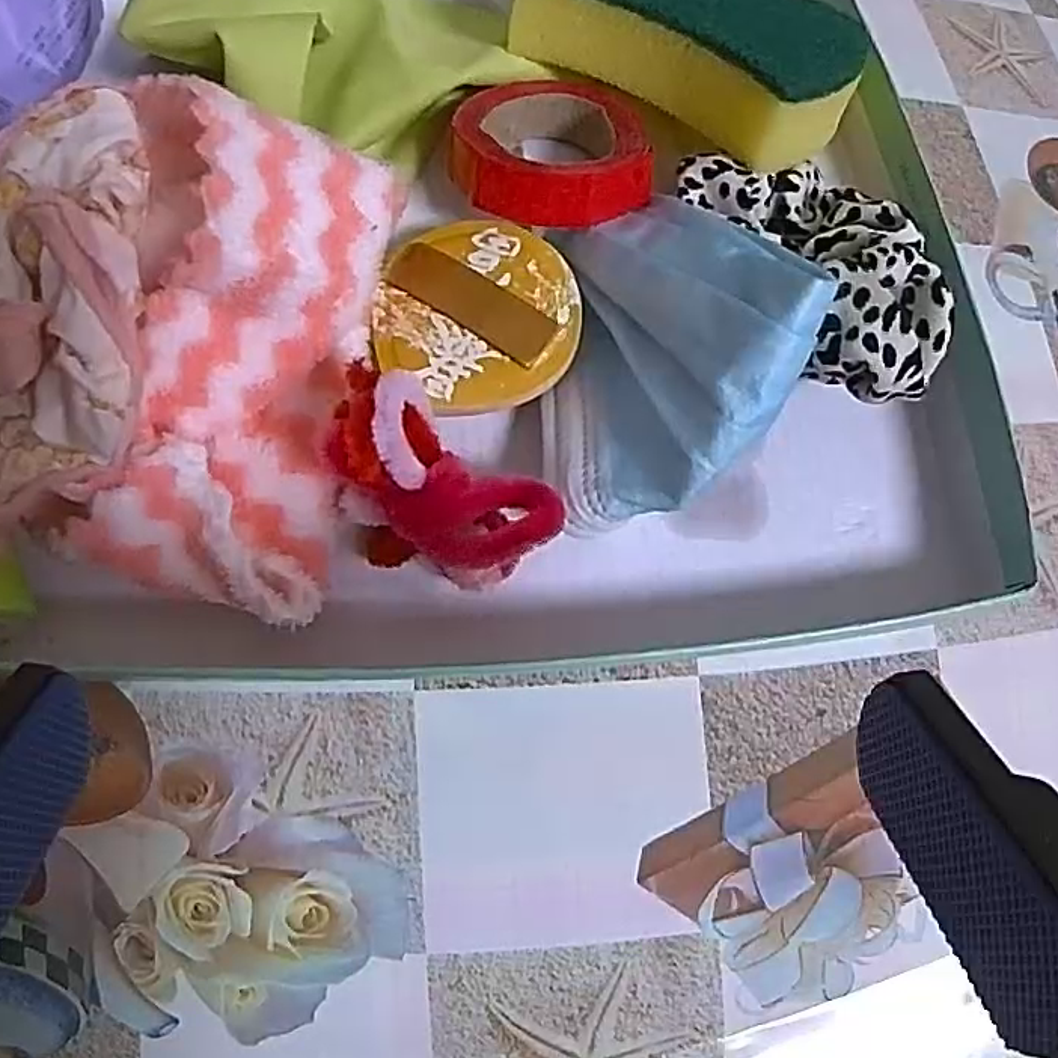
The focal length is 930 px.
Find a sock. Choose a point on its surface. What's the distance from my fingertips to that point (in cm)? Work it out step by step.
Where the fingertips would meet: at (473, 655), depth ~ 12.9 cm
Sock: at (234, 315), depth ~ 19.1 cm
Forward = object depth - fingertip depth = 19.1 - 12.9 = 6.2 cm
Right of the fingertips ~ -5.0 cm
Down from the fingertips ~ -5.4 cm
Distance = sqrt(forward**2 + right**2 + down**2) = sqrt(6.2**2 + (-5.0)**2 + (-5.4)**2) = 9.6 cm
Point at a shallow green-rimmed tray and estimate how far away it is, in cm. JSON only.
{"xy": [980, 376], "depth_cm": 21.2}
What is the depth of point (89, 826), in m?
0.184
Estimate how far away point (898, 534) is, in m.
0.219
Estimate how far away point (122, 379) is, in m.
0.171
